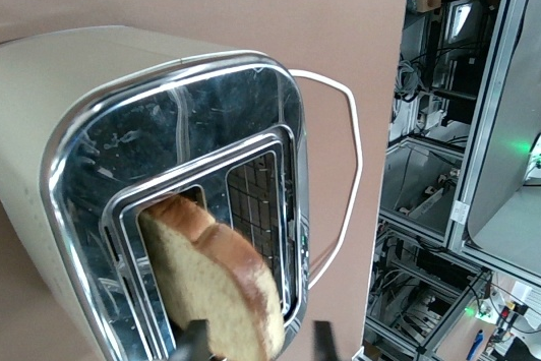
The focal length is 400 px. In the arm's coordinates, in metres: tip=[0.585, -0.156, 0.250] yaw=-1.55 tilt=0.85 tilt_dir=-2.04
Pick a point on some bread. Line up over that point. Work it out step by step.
Bread: pixel (211, 274)
Spot straight below the gripper: (193, 288)
Gap right in the image ≈ 0.004 m
Gap up in the image ≈ 0.013 m
Image right, in the arm's axes = (cos(yaw), sin(yaw)) = (cos(-1.55), sin(-1.55)) = (0.021, -1.000)
Image up, in the arm's axes = (-sin(yaw), cos(yaw)) = (1.000, 0.021)
Move = gap right × image right + gap up × image up = 0.004 × (0.021, -1.000) + 0.013 × (1.000, 0.021) = (0.013, -0.004) m
Goal = tip + move = (0.585, -0.156) + (0.013, -0.004) = (0.598, -0.160) m
Distance to move = √(0.013² + (-0.004)²) = 0.014 m
Lined up already (within 0.02 m)? 0.014 < 0.02, so yes
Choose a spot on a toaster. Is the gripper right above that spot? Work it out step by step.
Toaster: pixel (98, 122)
Spot straight below the gripper: (193, 288)
Gap right in the image ≈ -0.019 m
Gap up in the image ≈ 0.084 m
Image right, in the arm's axes = (cos(yaw), sin(yaw)) = (cos(-1.55), sin(-1.55)) = (0.021, -1.000)
Image up, in the arm's axes = (-sin(yaw), cos(yaw)) = (1.000, 0.021)
Move = gap right × image right + gap up × image up = -0.019 × (0.021, -1.000) + 0.084 × (1.000, 0.021) = (0.084, 0.021) m
Goal = tip + move = (0.585, -0.156) + (0.084, 0.021) = (0.669, -0.135) m
Distance to move = √(0.084² + 0.021²) = 0.087 m
Lined up (within 0.02 m)? 0.087 ≥ 0.02, so no
